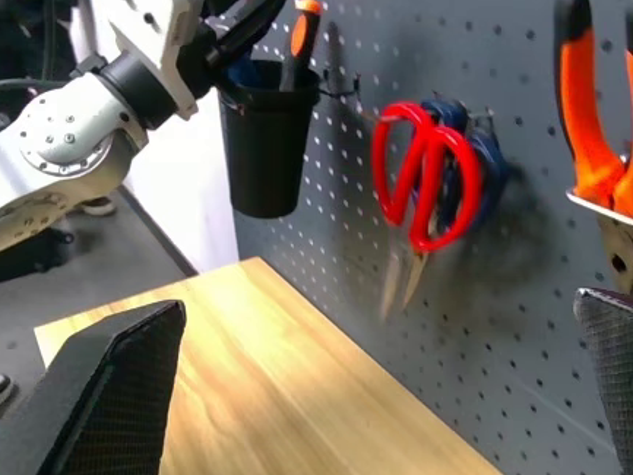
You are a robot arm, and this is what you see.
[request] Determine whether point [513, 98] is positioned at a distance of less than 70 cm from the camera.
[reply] Yep
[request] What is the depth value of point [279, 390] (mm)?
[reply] 544 mm.
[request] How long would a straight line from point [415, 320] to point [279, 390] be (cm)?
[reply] It's about 14.8 cm.
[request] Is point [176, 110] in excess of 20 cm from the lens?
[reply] Yep
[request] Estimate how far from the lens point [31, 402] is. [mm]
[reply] It's about 67 mm away.
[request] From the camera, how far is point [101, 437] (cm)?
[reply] The depth is 6.7 cm.
